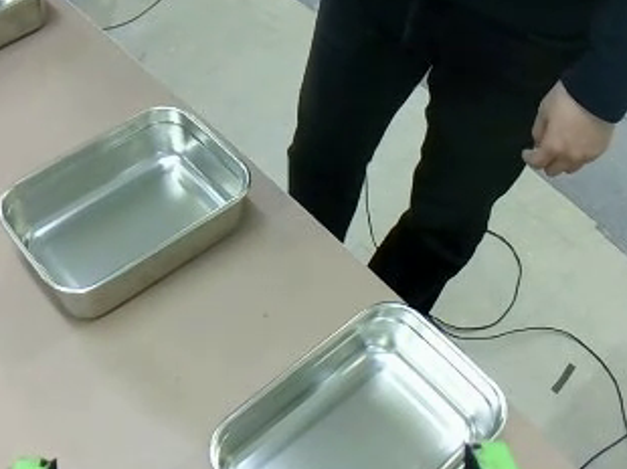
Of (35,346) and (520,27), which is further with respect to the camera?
(520,27)

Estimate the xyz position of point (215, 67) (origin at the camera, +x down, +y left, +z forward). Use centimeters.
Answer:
(-48.7, 27.8, 207.9)

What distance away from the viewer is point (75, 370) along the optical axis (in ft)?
1.704

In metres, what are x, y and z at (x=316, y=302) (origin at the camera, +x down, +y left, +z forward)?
(0.053, -0.003, 0.577)

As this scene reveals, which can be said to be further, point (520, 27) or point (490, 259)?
point (490, 259)

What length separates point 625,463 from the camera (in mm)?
1440

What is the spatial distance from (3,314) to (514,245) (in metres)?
1.444

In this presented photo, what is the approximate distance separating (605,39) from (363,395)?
0.395 meters

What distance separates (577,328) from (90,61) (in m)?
1.315

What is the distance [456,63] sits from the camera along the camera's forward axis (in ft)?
2.860

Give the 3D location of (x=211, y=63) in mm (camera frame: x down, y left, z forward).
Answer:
(-503, 292, 2093)

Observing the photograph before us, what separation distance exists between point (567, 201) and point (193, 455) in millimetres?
1615

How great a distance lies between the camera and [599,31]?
63.5cm

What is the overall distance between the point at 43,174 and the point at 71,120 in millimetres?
123

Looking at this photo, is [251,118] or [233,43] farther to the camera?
[233,43]

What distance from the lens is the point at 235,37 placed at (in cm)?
217.5

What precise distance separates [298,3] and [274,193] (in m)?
1.821

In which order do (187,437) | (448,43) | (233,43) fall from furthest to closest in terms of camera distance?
(233,43)
(448,43)
(187,437)

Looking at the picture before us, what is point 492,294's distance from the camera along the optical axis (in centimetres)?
167.6

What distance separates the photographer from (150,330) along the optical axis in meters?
0.547

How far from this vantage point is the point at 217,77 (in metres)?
2.057

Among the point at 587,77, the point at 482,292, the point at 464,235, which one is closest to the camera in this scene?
the point at 587,77

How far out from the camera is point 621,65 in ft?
2.074
